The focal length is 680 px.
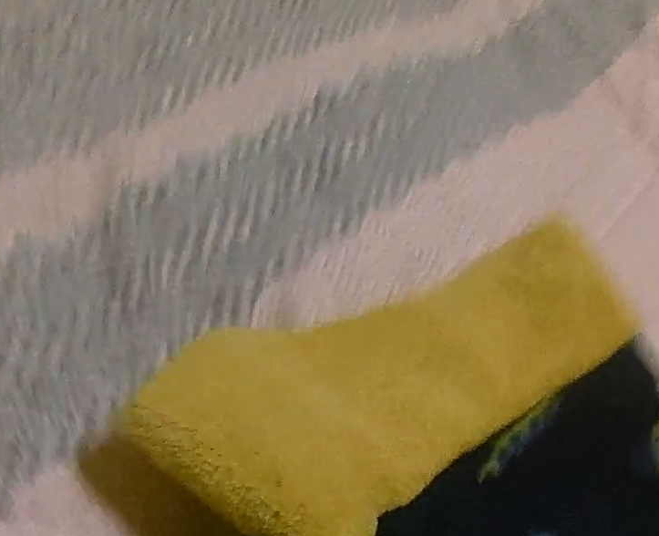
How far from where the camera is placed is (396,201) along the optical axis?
0.261 meters

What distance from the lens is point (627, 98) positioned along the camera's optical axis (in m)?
0.360

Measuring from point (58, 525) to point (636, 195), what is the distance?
295 mm

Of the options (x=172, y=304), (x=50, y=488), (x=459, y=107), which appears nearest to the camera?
(x=50, y=488)

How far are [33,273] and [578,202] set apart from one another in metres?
0.232

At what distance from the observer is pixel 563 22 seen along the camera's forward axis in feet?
1.256

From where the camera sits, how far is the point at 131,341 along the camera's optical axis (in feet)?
0.654

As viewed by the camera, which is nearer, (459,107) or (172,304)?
(172,304)

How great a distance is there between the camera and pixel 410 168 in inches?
10.81

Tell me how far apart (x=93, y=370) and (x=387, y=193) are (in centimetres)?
13.0

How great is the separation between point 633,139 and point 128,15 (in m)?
0.264

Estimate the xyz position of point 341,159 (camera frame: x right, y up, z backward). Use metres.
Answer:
(0.005, 0.043, -0.266)

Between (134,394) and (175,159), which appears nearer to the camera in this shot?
(134,394)

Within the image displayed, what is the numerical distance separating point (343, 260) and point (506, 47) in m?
0.189

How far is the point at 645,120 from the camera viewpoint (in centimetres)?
35.4

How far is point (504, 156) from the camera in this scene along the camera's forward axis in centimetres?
29.9

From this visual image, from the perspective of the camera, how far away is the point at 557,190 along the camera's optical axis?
298 mm

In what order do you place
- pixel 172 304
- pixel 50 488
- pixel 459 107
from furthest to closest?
pixel 459 107 → pixel 172 304 → pixel 50 488

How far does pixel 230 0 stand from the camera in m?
0.310

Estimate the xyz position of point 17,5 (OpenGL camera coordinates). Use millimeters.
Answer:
(-141, 127, -274)

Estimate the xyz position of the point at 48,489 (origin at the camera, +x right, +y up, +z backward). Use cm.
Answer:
(-7.7, -5.8, -16.6)

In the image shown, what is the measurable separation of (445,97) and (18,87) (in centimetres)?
18.8

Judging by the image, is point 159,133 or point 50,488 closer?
point 50,488
